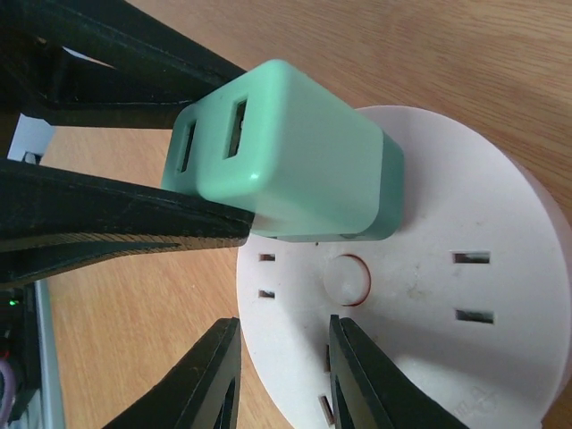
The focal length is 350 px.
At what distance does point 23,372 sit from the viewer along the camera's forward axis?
0.315m

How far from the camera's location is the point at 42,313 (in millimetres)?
350

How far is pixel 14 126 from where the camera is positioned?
0.349 feet

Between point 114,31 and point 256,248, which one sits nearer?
point 114,31

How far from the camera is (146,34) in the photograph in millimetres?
70

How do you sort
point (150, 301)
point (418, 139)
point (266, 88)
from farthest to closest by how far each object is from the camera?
point (150, 301) → point (418, 139) → point (266, 88)

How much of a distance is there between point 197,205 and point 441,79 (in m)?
0.110

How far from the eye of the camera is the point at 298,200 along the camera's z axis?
0.212 feet

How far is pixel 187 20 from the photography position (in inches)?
11.55

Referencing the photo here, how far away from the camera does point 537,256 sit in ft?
0.234

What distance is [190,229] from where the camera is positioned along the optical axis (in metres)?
0.068

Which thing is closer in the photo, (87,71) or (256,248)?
(87,71)

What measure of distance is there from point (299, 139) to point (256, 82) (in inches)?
0.56

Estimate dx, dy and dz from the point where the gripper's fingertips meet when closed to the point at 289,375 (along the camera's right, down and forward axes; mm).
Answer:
(1, 17, 13)

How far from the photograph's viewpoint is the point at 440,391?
80 millimetres

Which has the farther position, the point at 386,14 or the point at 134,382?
the point at 134,382

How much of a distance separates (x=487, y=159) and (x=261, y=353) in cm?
8.9

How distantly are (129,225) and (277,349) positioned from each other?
0.235ft

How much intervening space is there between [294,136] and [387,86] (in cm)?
10.4

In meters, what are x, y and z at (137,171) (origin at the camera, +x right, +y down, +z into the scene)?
(-0.120, -0.033, 0.286)

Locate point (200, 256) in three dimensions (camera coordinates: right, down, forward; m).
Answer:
(-0.048, 0.026, 0.203)

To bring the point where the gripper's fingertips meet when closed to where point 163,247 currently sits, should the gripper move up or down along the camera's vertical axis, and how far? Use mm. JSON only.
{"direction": "up", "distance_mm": 26}

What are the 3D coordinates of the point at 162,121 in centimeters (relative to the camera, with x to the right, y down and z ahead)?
(-3.4, -2.6, 9.9)

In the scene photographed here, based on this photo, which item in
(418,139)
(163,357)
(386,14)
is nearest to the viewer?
(418,139)

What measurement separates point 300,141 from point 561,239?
0.058 meters

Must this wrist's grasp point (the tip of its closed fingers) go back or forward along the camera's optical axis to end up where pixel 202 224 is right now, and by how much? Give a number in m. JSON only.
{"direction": "back", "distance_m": 0.026}

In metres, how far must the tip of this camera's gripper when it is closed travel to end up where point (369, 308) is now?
0.024
